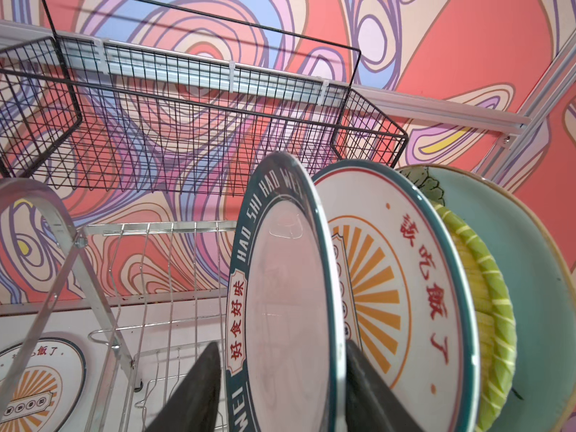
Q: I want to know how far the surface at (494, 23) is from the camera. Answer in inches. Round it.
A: That's 16 inches.
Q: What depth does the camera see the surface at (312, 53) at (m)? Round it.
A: That's 0.37 meters.
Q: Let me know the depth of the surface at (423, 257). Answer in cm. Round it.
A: It's about 13 centimeters away.
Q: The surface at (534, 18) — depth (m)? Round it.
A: 0.42 meters.
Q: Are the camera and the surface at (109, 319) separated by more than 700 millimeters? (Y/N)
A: N
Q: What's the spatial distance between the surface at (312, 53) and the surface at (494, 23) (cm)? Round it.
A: I get 30 centimeters.
